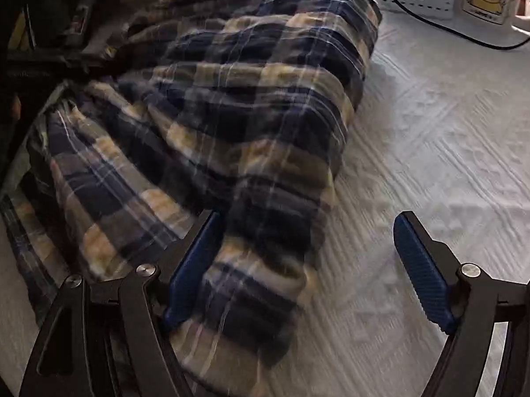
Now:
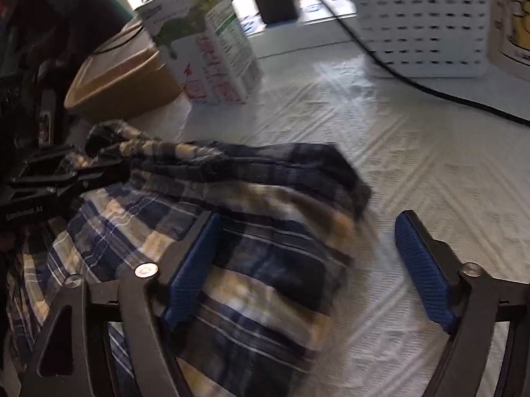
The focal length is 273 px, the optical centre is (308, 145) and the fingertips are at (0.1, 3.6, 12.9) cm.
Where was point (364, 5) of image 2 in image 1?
out of view
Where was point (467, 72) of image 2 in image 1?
[439, 15]
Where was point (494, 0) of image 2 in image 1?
out of view
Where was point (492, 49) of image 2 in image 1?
[456, 5]
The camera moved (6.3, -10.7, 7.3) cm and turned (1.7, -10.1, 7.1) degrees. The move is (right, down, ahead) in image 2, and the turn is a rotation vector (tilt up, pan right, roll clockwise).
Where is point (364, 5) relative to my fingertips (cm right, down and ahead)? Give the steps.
In image 1: out of view, so can't triangulate
Depth: about 14.0 cm
Right of the camera: about 3.3 cm
Down from the camera: about -8.1 cm
From the fingertips = (right, down, depth) - fingertips = (3.3, -8.1, 14.0) - (0.1, 3.6, 12.9) = (3.2, -11.7, 1.1) cm
Between the fingers? no
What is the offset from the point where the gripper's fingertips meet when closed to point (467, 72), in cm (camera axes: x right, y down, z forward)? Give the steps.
In image 1: (439, 15)
Lens distortion: too large to triangulate
Depth: about 15.1 cm
Right of the camera: about 10.3 cm
Down from the camera: about -4.7 cm
From the fingertips = (right, down, depth) - fingertips = (10.3, -4.7, 15.1) - (0.1, 3.6, 12.9) = (10.2, -8.3, 2.2) cm
Between the fingers? no
